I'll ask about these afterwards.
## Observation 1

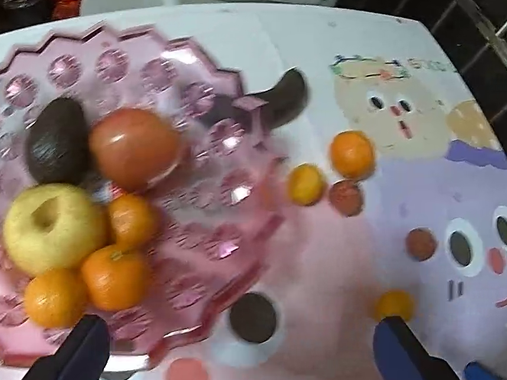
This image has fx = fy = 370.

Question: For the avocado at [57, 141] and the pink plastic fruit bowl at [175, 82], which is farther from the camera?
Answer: the pink plastic fruit bowl

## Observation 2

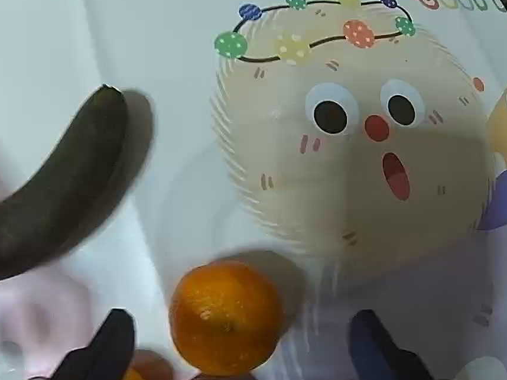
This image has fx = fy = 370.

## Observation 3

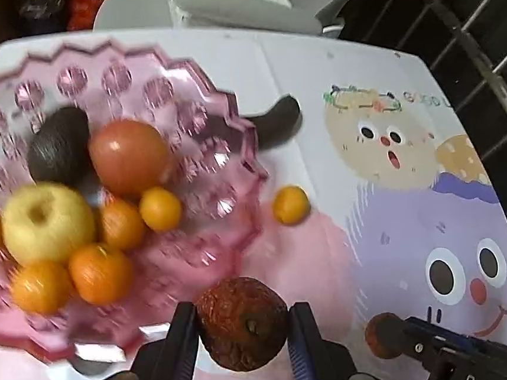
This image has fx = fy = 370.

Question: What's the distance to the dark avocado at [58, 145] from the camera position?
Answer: ~10.2 inches

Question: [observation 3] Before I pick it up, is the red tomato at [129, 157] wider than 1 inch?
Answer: yes

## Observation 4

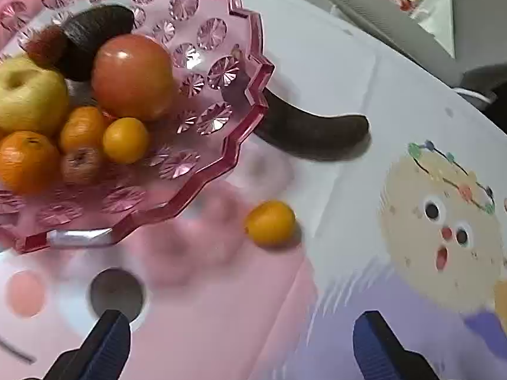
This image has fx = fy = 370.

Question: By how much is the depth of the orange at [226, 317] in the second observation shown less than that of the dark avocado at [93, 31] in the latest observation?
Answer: 4.4 inches

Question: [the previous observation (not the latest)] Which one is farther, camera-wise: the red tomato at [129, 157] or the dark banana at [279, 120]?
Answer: the dark banana

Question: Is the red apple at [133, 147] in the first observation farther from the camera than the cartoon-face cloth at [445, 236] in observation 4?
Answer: no

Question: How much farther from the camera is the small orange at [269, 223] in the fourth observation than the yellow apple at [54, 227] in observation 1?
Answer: 1.7 inches

